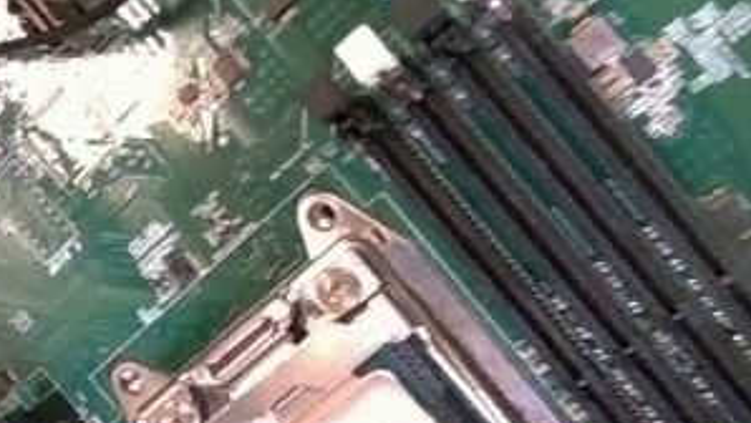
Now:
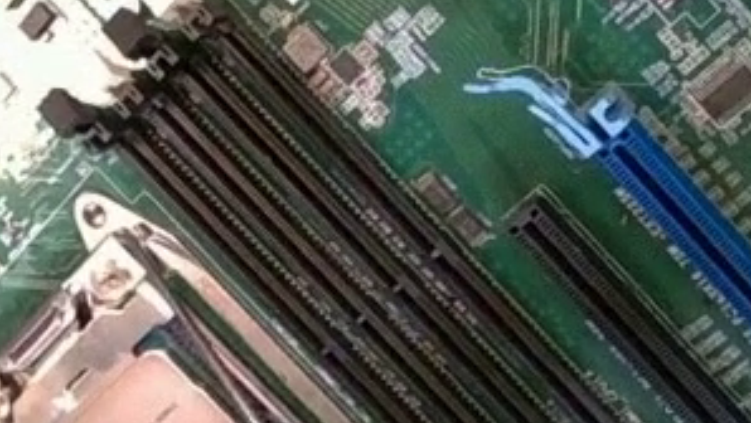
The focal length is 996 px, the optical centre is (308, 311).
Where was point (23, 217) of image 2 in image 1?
[236, 215]
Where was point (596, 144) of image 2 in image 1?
out of view
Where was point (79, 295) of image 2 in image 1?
[296, 305]
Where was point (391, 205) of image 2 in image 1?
[682, 222]
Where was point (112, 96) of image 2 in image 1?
[380, 83]
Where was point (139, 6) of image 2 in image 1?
out of view
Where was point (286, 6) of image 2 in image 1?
out of view
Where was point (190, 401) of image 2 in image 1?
out of view
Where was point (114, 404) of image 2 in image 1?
out of view
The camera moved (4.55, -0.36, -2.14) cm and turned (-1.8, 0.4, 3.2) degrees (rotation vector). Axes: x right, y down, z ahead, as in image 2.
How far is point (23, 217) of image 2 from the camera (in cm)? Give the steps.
Match in image 1: (236, 215)
Lens distortion: small
Without the rotation = (236, 215) rotated by (1.8, -0.4, -3.2) degrees = (223, 188)
Disparity in x = 223 - 23 = 200 px
Pixels from centre = 223 - 308 = -85 px
Depth = (focal length * move right - pixels from centre * move ahead) / disparity = (996 * 4.55 - (-85) * (-2.14)) / 200 = (4531.8 - 181.9) / 200 = 4349.9 / 200 = 21.7 cm
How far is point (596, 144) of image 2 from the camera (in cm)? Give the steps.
Match in image 1: out of view, so can't triangulate
Depth by eye: about 16.8 cm
